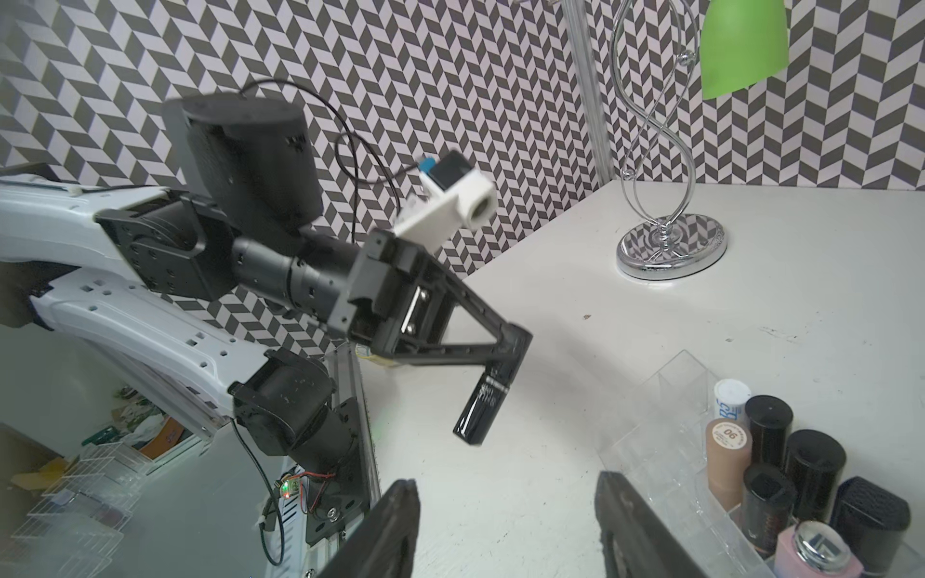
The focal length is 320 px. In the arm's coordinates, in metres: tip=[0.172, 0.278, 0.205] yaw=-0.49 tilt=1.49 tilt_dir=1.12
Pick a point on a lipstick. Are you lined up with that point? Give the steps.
Lipstick: at (483, 405)
Spot straight below the gripper: below the picture
Offset right in the picture ≈ -0.024 m
Offset up in the picture ≈ 0.081 m
Picture right, in the arm's axes = (cos(yaw), sin(yaw)) = (cos(-0.49), sin(-0.49)) = (0.882, -0.471)
Picture up, in the arm's axes = (-sin(yaw), cos(yaw)) = (0.471, 0.882)
Move = offset right × picture right + offset up × picture up = -0.024 × (0.882, -0.471) + 0.081 × (0.471, 0.882) = (0.017, 0.083) m
New position = tip + move = (0.172, 0.278) + (0.017, 0.083) = (0.189, 0.361) m
Length of the move = √(0.017² + 0.083²) = 0.085 m
Lined up (within 0.02 m)? 0.085 ≥ 0.02, so no
